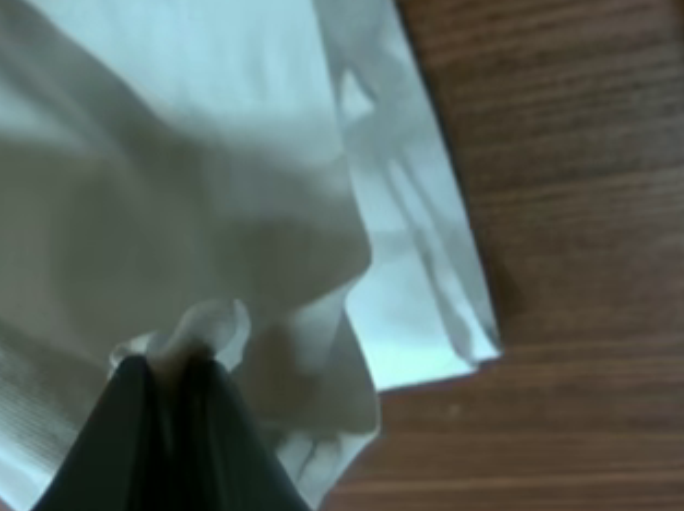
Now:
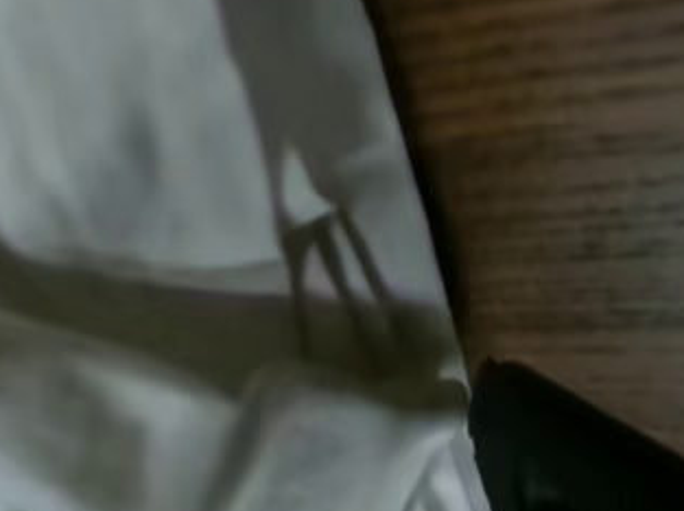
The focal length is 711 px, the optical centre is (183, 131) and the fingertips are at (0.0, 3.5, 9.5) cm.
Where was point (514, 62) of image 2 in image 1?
[481, 10]
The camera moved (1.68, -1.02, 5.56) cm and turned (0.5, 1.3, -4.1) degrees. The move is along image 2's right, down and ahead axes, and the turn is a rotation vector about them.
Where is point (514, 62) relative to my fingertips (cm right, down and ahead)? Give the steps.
In image 1: (481, 10)
Lens distortion: small
Without the rotation = (481, 10) rotated by (-0.5, -1.3, 4.1) degrees = (469, 38)
Disparity in x = 469 - 514 = -45 px
Pixels from centre = 469 - 183 = 286 px
Depth = (focal length * move right - pixels from centre * move ahead) / disparity = (711 * 1.68 - 286 * 5.56) / (-45) = (1194.48 - 1590.16) / (-45) = -395.68 / (-45) = 8.8 cm
Right of the camera = (x - centre x) * depth / focal length = (514 - 183) * 8.8 / 711 = 4.1 cm
Down from the camera = (y - centre y) * depth / focal length = (62 - 131) * 8.8 / 711 = -0.9 cm
From the fingertips = (right, down, depth) - fingertips = (4.1, -0.9, 8.8) - (0.0, 3.5, 9.5) = (4.1, -4.4, -0.7) cm
Between the fingers? no
